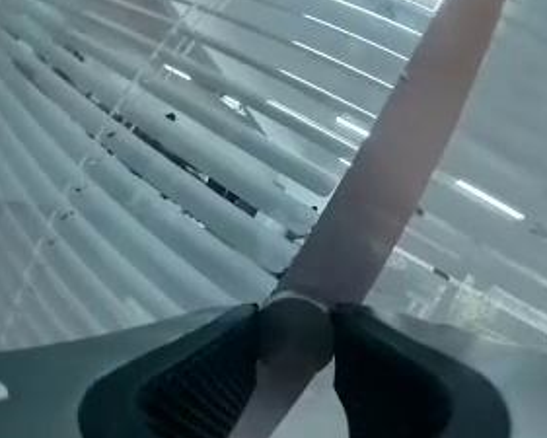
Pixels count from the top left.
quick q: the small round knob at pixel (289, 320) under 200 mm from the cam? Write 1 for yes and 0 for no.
1

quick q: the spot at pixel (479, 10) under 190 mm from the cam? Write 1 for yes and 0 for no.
1

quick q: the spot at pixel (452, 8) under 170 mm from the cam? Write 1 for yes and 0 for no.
1

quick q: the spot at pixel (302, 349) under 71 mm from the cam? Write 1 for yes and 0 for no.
0

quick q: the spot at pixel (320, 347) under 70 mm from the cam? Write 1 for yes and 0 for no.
0

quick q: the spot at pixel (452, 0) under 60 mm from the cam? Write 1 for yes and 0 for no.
0

